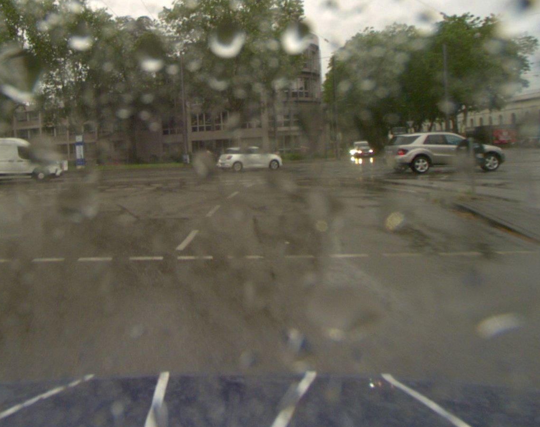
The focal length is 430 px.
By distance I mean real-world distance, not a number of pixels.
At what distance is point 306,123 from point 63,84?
33.9m

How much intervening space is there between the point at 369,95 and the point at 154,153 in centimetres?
3619

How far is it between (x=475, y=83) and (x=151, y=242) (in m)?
69.1

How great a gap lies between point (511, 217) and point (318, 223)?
3.30 metres

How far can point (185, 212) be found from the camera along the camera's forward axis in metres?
10.9

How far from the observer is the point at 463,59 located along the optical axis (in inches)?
2480

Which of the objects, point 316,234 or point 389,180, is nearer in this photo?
point 316,234

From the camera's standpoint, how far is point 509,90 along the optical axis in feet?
226

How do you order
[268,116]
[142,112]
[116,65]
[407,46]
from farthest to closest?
[407,46]
[268,116]
[142,112]
[116,65]

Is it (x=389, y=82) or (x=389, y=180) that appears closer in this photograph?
(x=389, y=180)

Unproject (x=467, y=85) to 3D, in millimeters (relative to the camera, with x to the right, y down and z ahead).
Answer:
(24092, -16655, 61127)

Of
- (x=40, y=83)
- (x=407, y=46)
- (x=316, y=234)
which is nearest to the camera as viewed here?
(x=316, y=234)

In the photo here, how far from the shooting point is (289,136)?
201 feet

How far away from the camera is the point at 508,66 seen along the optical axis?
6293cm

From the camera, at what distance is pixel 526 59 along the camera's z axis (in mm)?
65242

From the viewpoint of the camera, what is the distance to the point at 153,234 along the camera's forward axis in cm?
848

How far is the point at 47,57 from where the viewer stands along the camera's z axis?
4011cm

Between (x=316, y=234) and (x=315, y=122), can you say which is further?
(x=315, y=122)

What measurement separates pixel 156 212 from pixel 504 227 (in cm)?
712

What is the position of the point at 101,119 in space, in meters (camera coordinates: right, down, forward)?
(-24.63, -13.40, 58.48)

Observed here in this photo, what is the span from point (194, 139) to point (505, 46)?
40.7 m

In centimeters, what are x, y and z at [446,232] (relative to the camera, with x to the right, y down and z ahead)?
(290, 27, 866)

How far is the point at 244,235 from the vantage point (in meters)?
8.29
